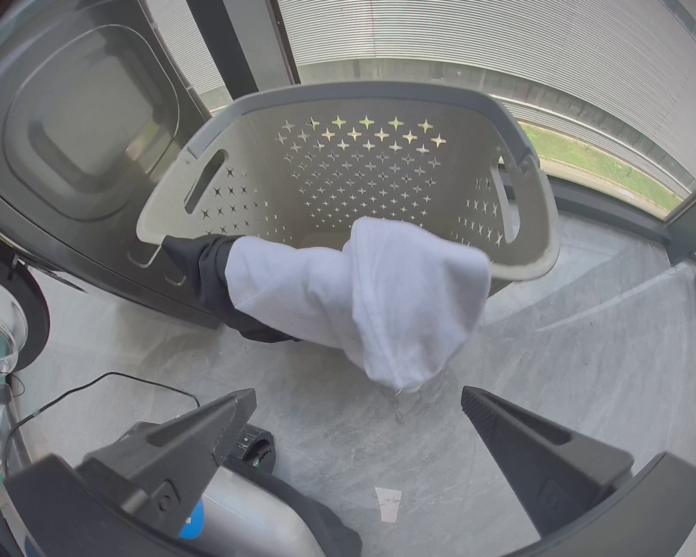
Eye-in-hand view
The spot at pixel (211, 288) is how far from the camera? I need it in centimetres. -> 18.7 cm
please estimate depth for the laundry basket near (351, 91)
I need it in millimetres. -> 227 mm
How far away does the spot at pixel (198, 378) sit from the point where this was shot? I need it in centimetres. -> 46.6 cm
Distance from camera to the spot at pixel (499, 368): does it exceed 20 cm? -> Yep
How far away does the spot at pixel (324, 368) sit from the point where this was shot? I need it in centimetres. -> 43.9 cm
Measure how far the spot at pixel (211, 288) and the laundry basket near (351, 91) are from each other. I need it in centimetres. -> 27.7 cm
